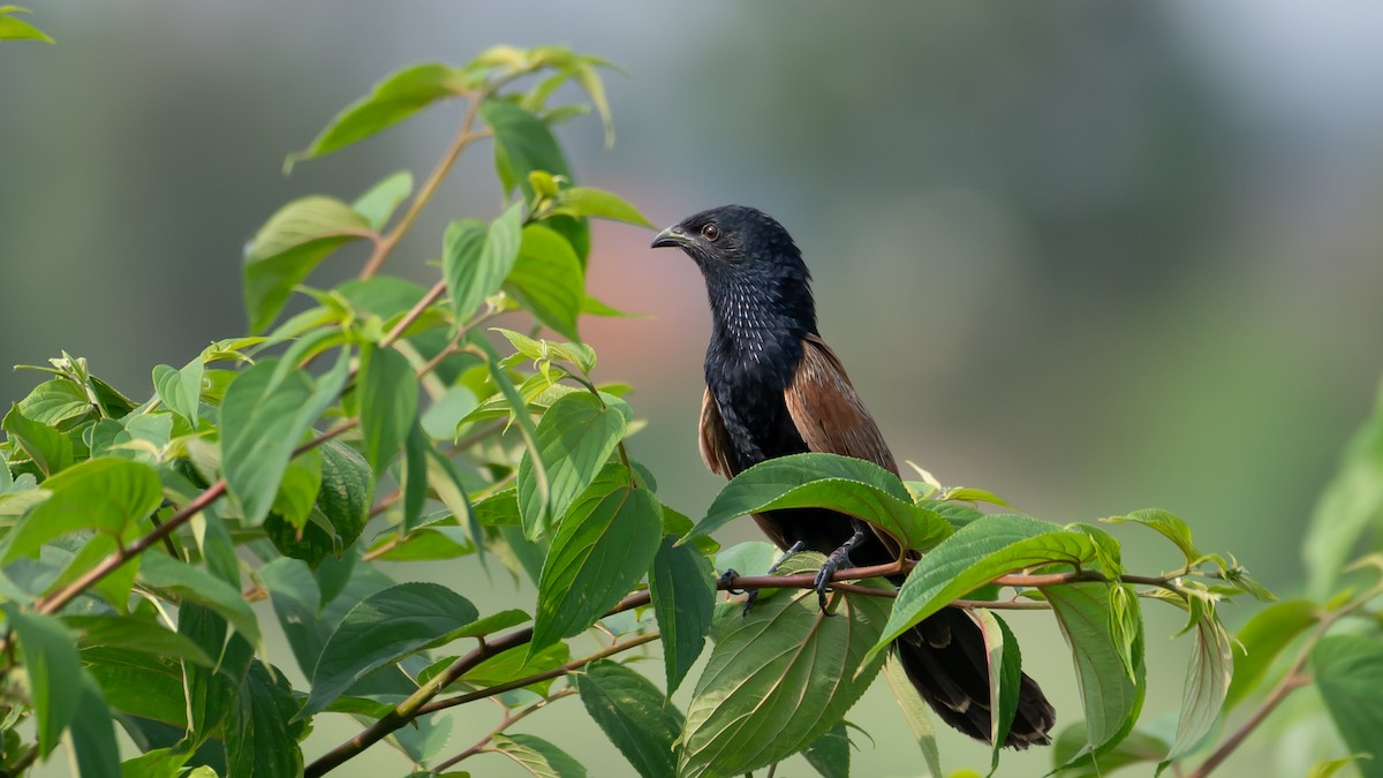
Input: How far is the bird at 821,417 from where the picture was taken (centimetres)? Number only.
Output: 81.8
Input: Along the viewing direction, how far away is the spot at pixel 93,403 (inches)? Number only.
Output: 21.8
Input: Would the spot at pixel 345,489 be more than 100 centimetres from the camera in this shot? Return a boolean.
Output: false
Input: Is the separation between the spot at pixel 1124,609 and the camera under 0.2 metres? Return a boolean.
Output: false
